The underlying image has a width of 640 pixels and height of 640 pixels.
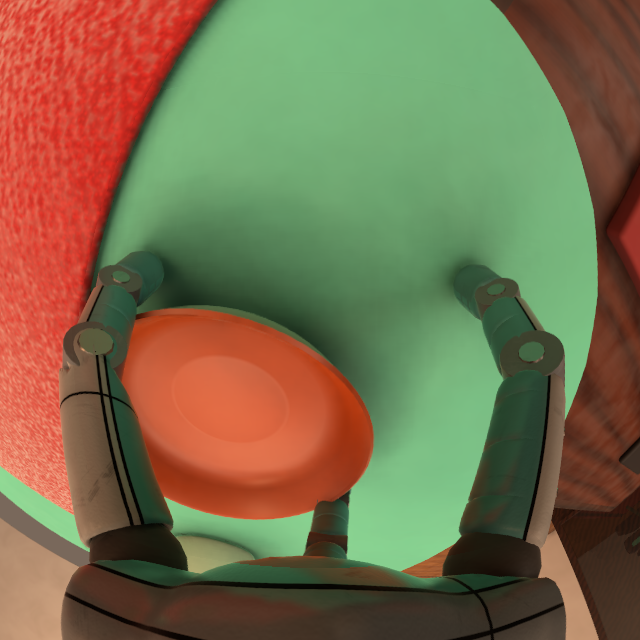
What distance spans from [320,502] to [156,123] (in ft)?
0.60

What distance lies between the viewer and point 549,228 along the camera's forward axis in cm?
11.1

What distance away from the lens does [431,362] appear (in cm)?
14.3

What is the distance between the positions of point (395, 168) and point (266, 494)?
170mm

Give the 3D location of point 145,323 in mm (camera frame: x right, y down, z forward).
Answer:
(-63, 1, 102)

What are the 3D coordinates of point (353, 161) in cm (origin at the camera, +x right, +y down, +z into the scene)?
(1.2, -5.6, 10.2)

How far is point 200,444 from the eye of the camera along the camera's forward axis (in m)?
0.16

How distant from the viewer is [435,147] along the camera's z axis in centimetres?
9.9

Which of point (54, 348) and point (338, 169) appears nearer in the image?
point (338, 169)

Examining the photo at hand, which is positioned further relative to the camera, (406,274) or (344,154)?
(406,274)

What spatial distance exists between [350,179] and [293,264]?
0.127 ft

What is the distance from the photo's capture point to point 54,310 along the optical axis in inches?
4.61

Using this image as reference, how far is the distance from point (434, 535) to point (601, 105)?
0.39 metres

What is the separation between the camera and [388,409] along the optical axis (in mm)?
156

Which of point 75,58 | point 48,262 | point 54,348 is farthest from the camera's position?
point 54,348

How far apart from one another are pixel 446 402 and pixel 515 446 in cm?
11.2

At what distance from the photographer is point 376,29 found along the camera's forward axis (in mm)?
77

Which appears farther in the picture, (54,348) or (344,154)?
(54,348)

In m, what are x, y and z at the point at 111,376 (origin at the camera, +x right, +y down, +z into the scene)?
(-0.047, 0.013, 0.060)

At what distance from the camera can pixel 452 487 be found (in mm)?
200

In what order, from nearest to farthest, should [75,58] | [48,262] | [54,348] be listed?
[75,58] < [48,262] < [54,348]

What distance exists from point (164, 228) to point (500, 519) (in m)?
0.14

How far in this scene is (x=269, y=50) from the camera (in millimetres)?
81
